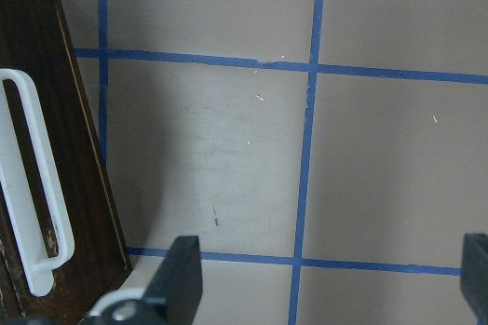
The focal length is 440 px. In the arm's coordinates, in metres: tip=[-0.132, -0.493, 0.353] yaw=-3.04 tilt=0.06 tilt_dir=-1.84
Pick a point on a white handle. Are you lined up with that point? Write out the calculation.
White handle: at (37, 265)
Going straight down, the gripper lands at: (309, 130)
Gap right in the image ≈ -0.224 m
Gap up in the image ≈ -0.085 m
Image right, in the arm's axes = (cos(yaw), sin(yaw)) = (cos(-3.04), sin(-3.04)) = (-0.995, -0.101)
Image up, in the arm's axes = (-sin(yaw), cos(yaw)) = (0.101, -0.995)
Move = gap right · image right + gap up · image up = -0.224 · (-0.995, -0.101) + (-0.085) · (0.101, -0.995) = (0.214, 0.107) m
Target = tip + move = (-0.132, -0.493) + (0.214, 0.107) = (0.082, -0.386) m
Length of the move = √(0.214² + 0.107²) = 0.239 m
Lined up (within 0.02 m)? 0.239 ≥ 0.02, so no
